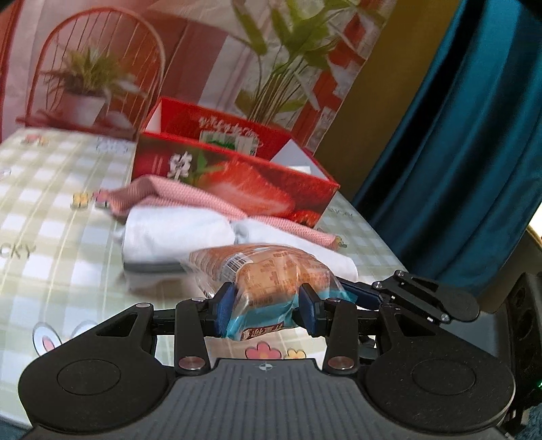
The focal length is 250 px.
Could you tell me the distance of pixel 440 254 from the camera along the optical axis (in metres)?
0.525

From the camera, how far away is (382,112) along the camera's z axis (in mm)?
754

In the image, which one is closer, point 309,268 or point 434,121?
point 309,268

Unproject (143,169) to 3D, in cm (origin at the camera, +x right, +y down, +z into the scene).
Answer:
(-15.4, -7.2, 28.5)

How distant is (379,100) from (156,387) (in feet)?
3.019

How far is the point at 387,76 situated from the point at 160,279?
0.878 m

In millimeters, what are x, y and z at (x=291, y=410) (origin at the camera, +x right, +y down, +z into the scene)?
(6, 40, 44)

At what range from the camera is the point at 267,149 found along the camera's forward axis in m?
0.556

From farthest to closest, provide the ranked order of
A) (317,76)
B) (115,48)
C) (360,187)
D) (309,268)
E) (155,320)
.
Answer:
(360,187), (317,76), (115,48), (309,268), (155,320)

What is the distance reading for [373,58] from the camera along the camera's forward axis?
0.620 m

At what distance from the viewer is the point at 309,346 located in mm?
275

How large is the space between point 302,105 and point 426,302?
0.648m

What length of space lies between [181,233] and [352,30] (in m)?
0.723

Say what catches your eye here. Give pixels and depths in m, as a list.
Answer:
- checked tablecloth (50, 210): 0.251 m
- folded white towel (176, 237): 0.238 m
- bagged bread loaf (271, 270): 0.148 m
- pink knitted cloth (176, 196): 0.281 m
- open red strawberry box (237, 176): 0.329 m
- teal curtain (457, 152): 0.494 m

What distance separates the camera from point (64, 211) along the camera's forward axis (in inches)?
10.41

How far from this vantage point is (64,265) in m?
0.211

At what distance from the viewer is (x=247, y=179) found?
337 mm

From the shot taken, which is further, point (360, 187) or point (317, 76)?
point (360, 187)
